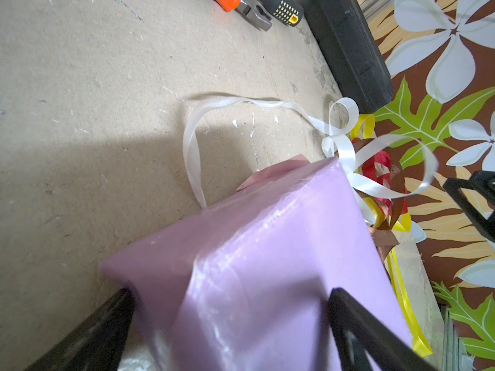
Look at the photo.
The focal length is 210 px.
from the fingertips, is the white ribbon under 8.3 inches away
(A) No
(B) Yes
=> A
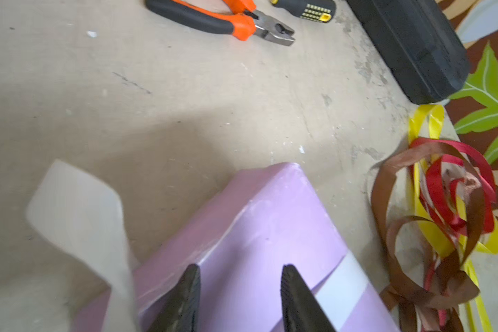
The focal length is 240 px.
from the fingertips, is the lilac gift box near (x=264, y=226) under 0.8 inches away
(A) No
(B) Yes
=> A
